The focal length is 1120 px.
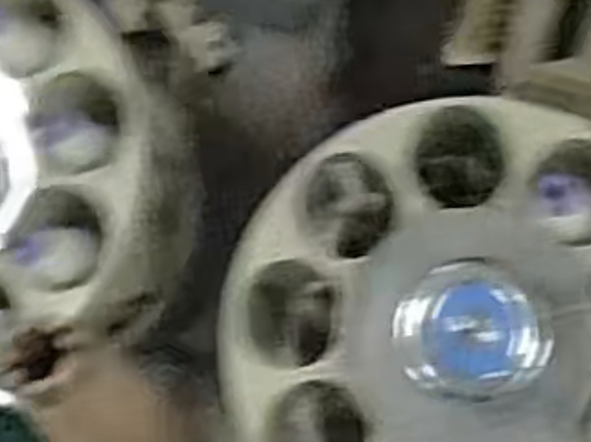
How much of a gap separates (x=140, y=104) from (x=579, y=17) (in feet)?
1.06

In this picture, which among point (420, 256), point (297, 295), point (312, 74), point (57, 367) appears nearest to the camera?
point (57, 367)

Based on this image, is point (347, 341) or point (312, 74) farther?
point (312, 74)

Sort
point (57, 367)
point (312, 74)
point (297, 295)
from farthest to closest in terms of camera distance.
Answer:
point (312, 74) > point (297, 295) > point (57, 367)

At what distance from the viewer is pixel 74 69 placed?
0.62 metres

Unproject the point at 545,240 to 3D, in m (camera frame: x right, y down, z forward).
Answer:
(0.131, 0.010, 0.580)

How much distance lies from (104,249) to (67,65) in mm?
102

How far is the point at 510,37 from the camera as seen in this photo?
2.577 ft

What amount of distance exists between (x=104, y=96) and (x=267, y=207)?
110 millimetres

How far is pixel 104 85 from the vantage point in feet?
2.04

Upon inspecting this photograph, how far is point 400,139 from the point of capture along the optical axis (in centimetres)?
59.3

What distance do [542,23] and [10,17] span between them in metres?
0.35

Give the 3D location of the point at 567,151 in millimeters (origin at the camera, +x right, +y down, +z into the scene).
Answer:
(145, -37, 590)

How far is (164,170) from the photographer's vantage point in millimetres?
751

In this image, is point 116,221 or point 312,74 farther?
point 312,74

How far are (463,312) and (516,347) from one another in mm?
30

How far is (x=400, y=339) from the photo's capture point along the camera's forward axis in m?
0.55

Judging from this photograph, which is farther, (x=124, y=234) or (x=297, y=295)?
(x=297, y=295)

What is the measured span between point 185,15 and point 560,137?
0.38m

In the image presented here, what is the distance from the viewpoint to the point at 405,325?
1.778 feet

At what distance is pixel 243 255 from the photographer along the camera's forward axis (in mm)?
601

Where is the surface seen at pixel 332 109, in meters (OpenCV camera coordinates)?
(0.029, -0.087, 0.874)

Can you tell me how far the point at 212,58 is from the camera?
81.7 centimetres
